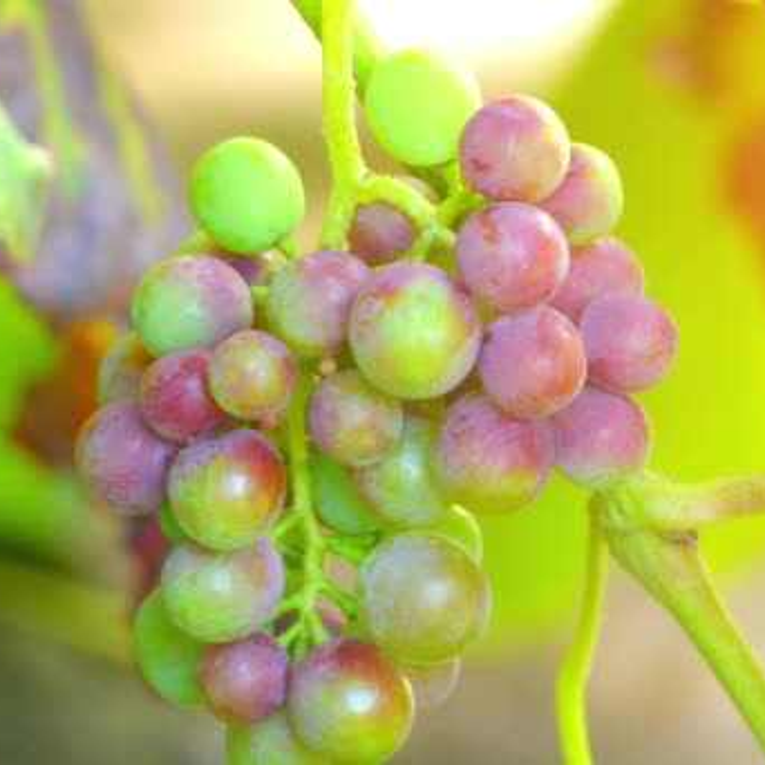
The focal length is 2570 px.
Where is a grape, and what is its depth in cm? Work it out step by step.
Position in the image: (414, 332)
Edges: (383, 269), (444, 392)
Size in pixels = √((444 - 383)² + (392 - 269)²) = 137 px
Physical size ≈ 1.3 cm
Distance from the camera = focal length · physical size / size in pixels = 2570 · 1.3 / 137 = 24.4 cm
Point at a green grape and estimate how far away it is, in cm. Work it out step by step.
Position in the image: (423, 598)
Edges: (379, 546), (466, 647)
Size in pixels = √((466 - 379)² + (647 - 546)²) = 133 px
Physical size ≈ 1.4 cm
Distance from the camera = focal length · physical size / size in pixels = 2570 · 1.4 / 133 = 27.1 cm
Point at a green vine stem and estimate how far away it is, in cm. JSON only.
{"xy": [734, 502], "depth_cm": 28.2}
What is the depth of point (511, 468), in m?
0.26
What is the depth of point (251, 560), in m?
0.27
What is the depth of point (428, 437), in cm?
27.2
